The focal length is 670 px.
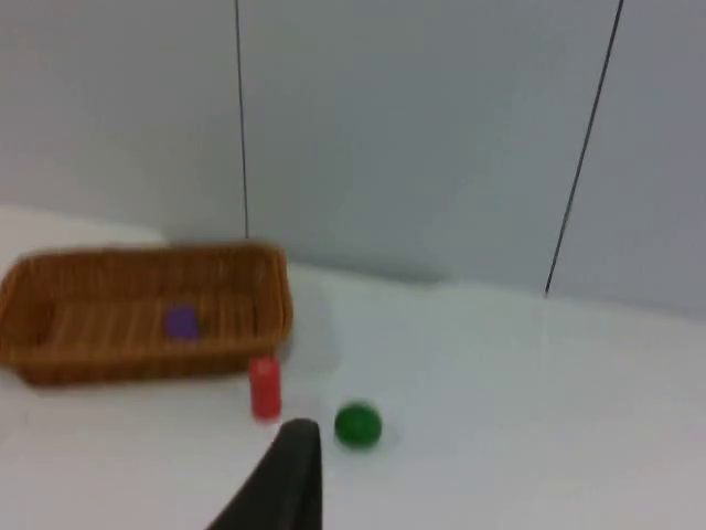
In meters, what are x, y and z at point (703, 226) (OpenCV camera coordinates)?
(0.395, -0.065, 0.763)

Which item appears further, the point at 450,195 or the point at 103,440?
the point at 450,195

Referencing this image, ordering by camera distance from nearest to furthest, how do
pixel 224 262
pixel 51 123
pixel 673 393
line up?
1. pixel 673 393
2. pixel 224 262
3. pixel 51 123

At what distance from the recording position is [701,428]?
668mm

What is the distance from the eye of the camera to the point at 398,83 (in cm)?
75.5

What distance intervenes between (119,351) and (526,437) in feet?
1.285

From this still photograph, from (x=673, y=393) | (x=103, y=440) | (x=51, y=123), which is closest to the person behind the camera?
(x=103, y=440)

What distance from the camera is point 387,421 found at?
654 millimetres

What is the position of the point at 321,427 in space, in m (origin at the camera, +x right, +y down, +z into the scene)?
(-0.029, 0.137, 0.644)

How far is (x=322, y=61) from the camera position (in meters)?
0.763

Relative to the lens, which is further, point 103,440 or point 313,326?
point 313,326

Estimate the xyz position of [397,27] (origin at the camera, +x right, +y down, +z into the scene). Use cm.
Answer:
(4.9, -27.5, 72.2)

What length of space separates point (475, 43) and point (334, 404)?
0.403 m

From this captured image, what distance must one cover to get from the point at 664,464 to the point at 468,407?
0.183 meters

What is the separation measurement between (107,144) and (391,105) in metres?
0.389

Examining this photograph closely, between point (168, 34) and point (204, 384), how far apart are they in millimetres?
412

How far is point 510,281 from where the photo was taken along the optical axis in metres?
0.868

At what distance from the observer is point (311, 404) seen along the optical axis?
66.9 centimetres

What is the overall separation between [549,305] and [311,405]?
0.354 meters

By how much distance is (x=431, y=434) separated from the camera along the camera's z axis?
64.1 centimetres

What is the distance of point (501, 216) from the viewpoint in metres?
0.817

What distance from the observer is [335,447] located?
62.1 centimetres
